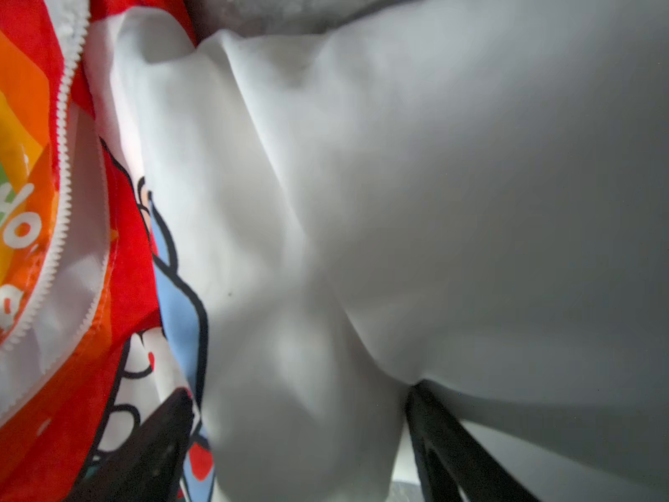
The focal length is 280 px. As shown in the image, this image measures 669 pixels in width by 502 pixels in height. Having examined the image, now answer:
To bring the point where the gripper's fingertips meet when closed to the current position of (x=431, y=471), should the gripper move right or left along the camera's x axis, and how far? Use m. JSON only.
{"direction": "right", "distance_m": 0.041}

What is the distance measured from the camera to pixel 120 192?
0.144m

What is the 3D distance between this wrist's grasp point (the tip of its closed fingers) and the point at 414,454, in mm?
41

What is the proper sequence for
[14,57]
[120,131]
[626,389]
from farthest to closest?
[14,57] > [120,131] > [626,389]

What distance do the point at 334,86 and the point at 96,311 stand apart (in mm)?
162

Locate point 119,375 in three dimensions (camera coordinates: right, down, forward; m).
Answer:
(-0.117, 0.063, 0.141)

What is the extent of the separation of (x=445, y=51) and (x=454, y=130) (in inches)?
0.77

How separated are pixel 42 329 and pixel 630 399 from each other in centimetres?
22.2

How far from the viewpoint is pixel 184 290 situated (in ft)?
0.272

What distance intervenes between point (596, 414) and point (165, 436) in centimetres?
10.9

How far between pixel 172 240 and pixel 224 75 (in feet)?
0.172

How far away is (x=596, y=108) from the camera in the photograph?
0.233ft

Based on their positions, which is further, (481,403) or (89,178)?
(89,178)

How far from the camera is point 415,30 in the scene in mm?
80

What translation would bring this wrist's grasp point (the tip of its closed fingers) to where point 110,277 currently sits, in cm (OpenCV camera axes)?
(-11.3, -3.4, 4.9)

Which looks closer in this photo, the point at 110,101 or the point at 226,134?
the point at 226,134

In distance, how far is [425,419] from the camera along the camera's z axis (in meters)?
0.090

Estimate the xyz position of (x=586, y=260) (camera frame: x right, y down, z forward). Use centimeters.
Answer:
(6.0, 0.2, 7.6)

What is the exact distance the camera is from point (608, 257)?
0.242ft

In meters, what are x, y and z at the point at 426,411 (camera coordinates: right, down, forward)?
(0.027, 0.046, 0.091)

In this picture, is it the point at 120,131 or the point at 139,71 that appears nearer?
the point at 139,71

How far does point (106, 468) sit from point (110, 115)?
13.8 cm

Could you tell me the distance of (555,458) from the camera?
0.084 metres

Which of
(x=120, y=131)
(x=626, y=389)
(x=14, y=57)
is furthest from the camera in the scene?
(x=14, y=57)

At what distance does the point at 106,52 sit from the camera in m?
0.113

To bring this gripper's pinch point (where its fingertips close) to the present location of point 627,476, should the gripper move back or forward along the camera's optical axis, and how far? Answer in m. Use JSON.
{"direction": "back", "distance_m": 0.017}

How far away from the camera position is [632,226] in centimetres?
7.1
